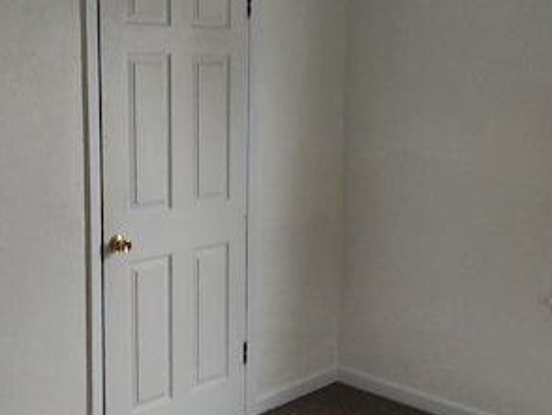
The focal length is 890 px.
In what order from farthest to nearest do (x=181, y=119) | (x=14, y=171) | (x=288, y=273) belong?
(x=288, y=273)
(x=181, y=119)
(x=14, y=171)

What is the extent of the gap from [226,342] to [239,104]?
98 centimetres

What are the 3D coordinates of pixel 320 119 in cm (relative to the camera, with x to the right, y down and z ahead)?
(19, -39, 395)

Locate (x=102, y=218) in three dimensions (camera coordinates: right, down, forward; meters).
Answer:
(-0.61, 0.04, 3.10)

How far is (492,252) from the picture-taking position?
12.0 ft

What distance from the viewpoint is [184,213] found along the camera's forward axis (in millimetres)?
3398

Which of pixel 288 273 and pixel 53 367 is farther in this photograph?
pixel 288 273

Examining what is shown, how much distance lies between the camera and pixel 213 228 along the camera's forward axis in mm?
3522

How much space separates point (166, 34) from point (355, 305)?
1.65 metres

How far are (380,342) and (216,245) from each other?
3.35 ft

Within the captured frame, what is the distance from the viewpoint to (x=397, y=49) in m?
3.85

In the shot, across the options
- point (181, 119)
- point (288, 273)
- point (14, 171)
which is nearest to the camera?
point (14, 171)

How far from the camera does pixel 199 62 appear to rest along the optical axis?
3.35 m

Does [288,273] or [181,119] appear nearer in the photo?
[181,119]

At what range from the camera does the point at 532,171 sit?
351cm

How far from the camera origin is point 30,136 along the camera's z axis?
2840 millimetres

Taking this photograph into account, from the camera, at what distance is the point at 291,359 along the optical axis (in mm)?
4025

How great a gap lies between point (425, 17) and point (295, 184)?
0.90 metres

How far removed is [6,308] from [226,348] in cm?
108

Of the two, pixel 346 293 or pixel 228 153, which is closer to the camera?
pixel 228 153

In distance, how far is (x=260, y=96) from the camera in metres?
3.64

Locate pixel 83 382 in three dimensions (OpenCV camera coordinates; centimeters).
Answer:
(-68, 62, 313)

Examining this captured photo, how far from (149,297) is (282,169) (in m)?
0.86
